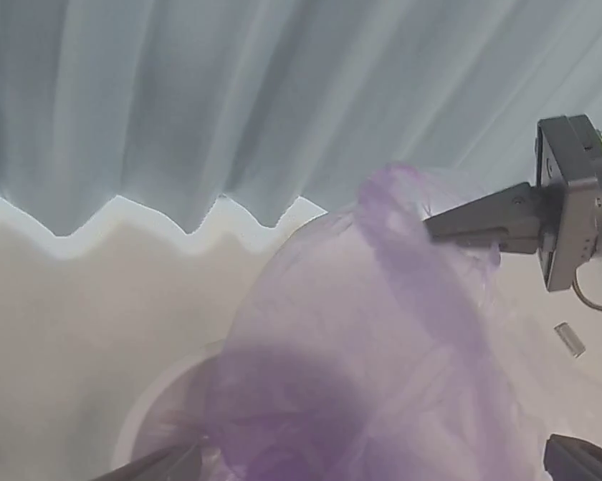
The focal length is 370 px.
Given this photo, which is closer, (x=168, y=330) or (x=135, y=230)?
(x=168, y=330)

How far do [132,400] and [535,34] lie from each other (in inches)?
35.57

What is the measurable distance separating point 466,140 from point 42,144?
0.762 m

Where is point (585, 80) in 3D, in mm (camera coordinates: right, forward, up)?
(677, 703, 409)

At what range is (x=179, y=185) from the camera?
0.588m

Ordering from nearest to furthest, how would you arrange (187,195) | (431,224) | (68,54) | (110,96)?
(431,224) → (68,54) → (110,96) → (187,195)

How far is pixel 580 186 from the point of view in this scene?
0.136 m

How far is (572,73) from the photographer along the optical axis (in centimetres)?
67.7

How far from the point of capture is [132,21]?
418mm

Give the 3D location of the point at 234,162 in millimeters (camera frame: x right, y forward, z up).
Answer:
(-119, 658, 137)

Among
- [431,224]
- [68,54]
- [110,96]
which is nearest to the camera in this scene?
[431,224]

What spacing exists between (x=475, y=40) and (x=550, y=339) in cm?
77.4

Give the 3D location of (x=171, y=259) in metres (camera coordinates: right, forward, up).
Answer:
(-0.215, 0.609, -0.030)

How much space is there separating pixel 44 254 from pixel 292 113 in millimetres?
441

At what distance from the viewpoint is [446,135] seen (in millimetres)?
743

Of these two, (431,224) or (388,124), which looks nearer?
(431,224)

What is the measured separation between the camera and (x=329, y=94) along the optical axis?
1.790 feet

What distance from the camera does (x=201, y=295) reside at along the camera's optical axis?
1.915 feet

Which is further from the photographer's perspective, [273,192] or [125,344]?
[273,192]

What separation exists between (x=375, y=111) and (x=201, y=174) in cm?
32.5

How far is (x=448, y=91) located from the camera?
59.5 centimetres

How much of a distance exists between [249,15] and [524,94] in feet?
2.040

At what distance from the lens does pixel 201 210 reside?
618 mm
